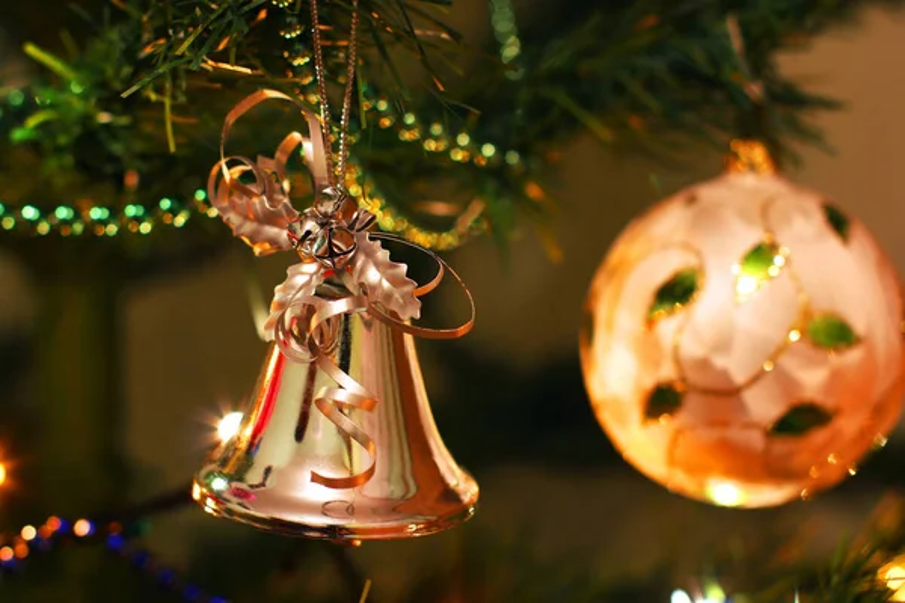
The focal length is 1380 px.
How much extra depth does the gold ornament cap @ (748, 159) have over the curled ribbon @ (320, 260)? Answer: Around 3.6 inches
How much extra depth does point (67, 344) have over the golden bell @ (341, 448)? Answer: Around 6.5 inches
How much extra depth does point (525, 85) have over point (227, 504)? Answer: Around 3.4 inches
Can you tell if point (839, 433) is more than 6 inches away from the camera? Answer: Yes
